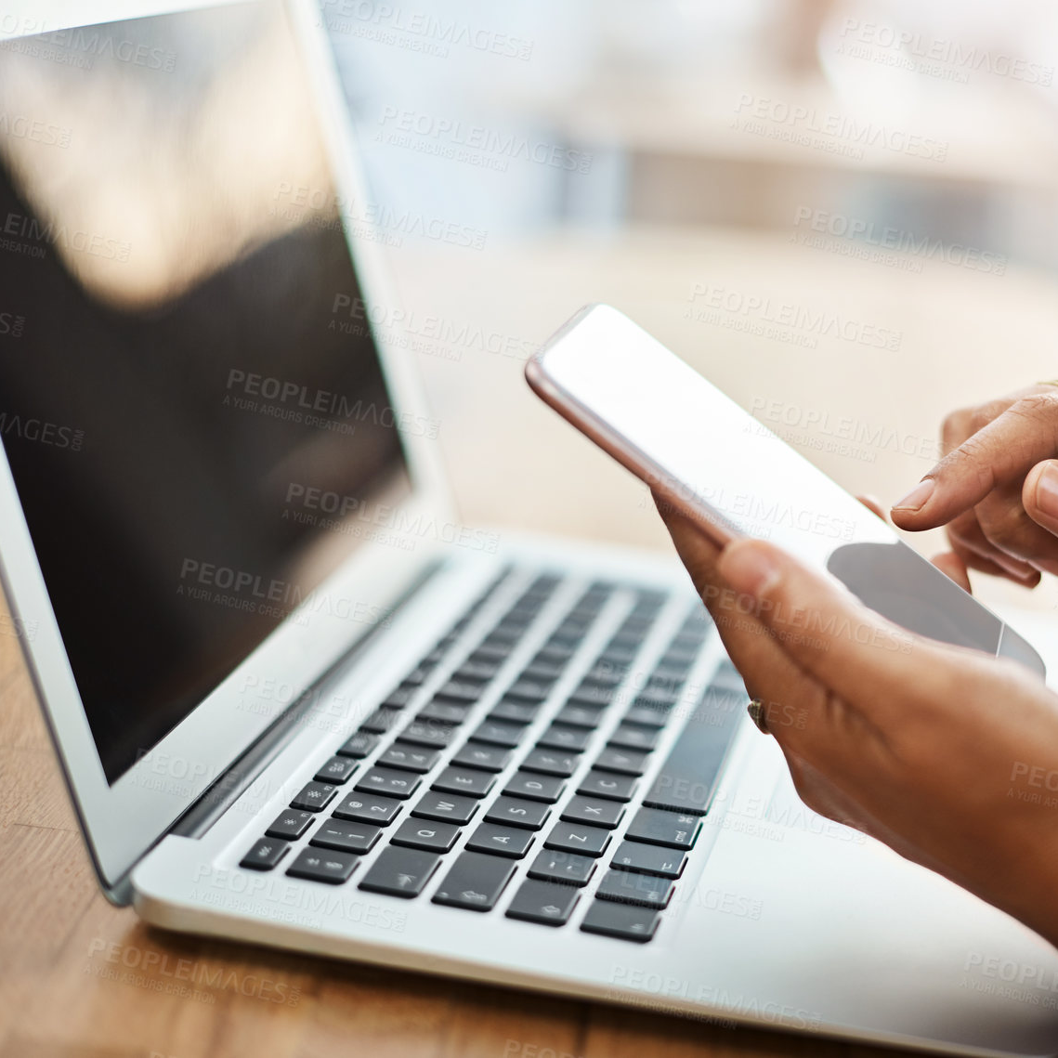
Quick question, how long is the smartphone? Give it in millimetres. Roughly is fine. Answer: approximately 146 millimeters
